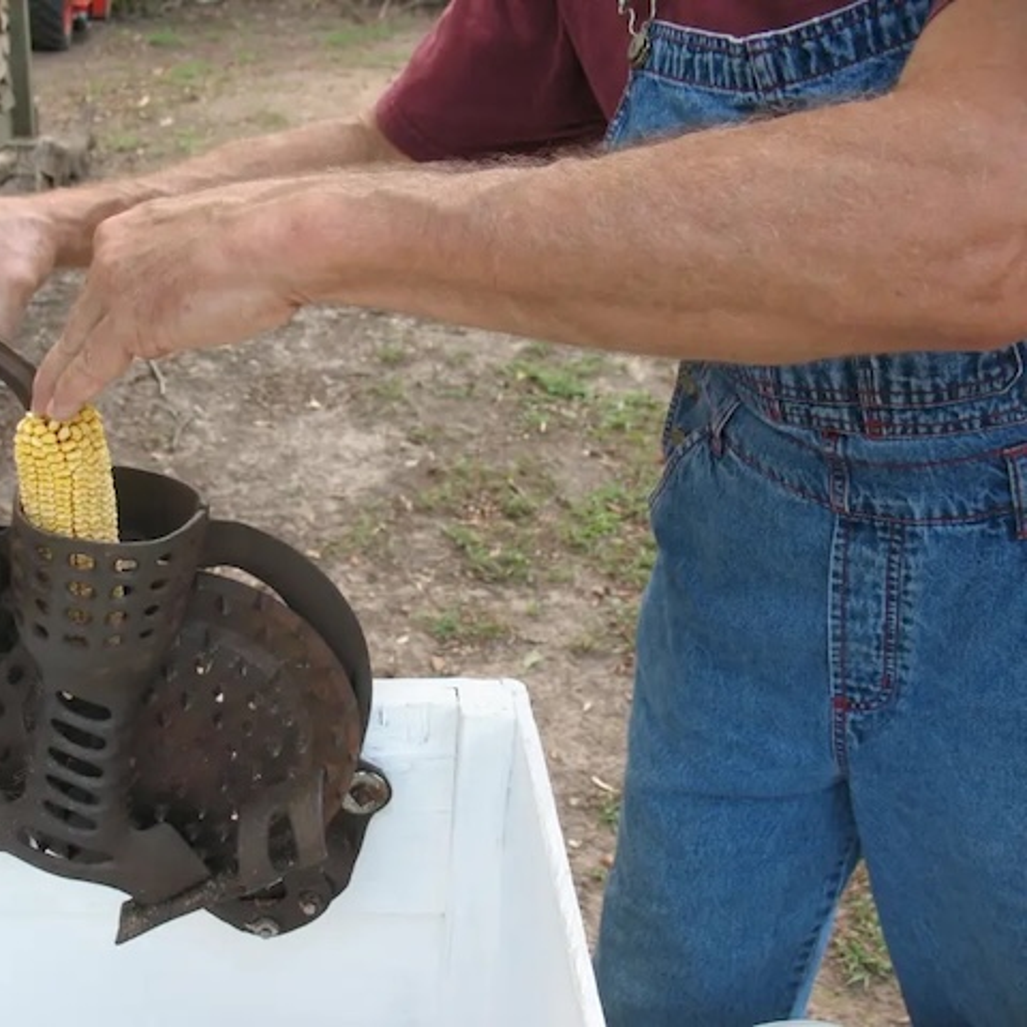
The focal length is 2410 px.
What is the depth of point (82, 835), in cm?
124.3
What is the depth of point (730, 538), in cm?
134.7
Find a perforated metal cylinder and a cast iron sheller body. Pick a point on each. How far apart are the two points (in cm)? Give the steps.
Perforated metal cylinder: pixel (108, 587), depth ~ 117.3 cm
Cast iron sheller body: pixel (152, 711), depth ~ 124.6 cm
Gap across the image ~ 6.8 cm
Depth gap = 124.6 - 117.3 = 7.3 cm
Distance = sqrt(gap across the image**2 + depth gap**2) = sqrt(6.8**2 + 7.3**2) = 10.0 cm
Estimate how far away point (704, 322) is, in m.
1.110
